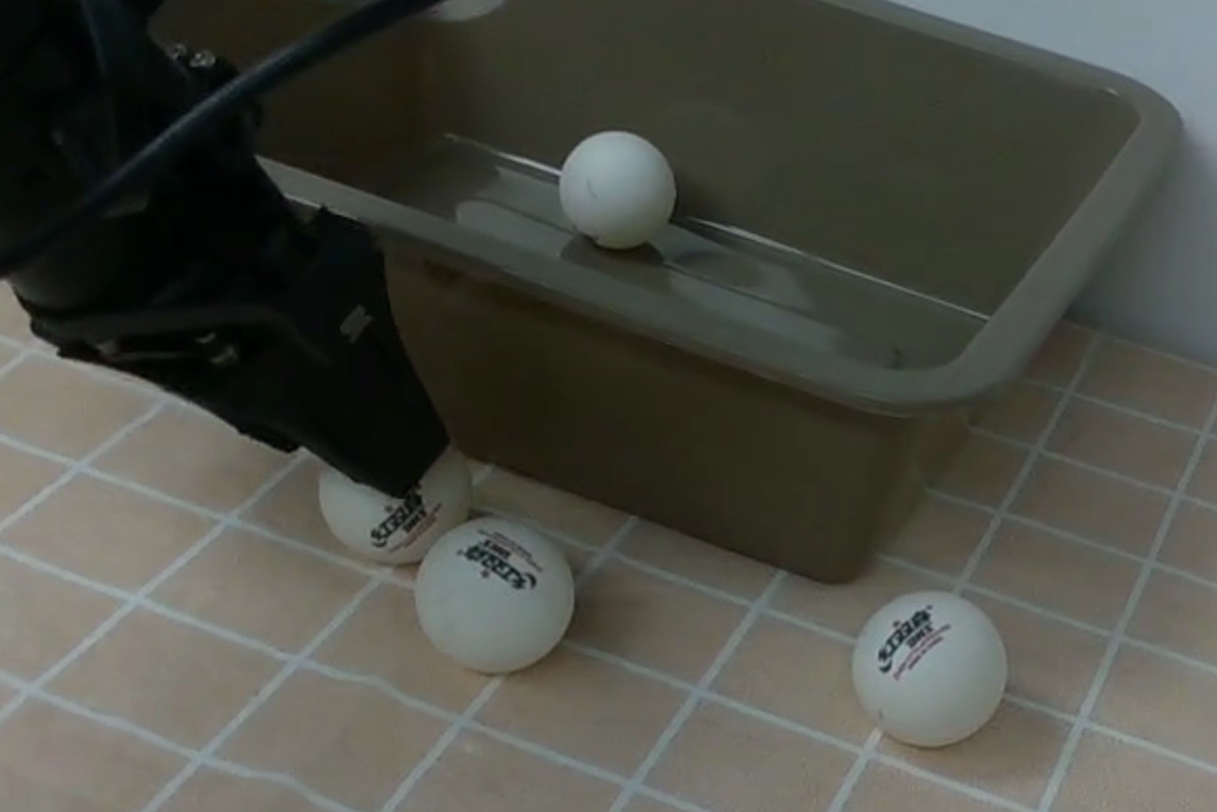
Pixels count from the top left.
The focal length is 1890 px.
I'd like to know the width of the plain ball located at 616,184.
The plain ball located at 616,184: about 3.9 centimeters.

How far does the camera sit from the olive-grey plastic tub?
That's 48.7 centimeters.

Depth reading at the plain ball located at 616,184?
Looks like 64.5 centimeters.

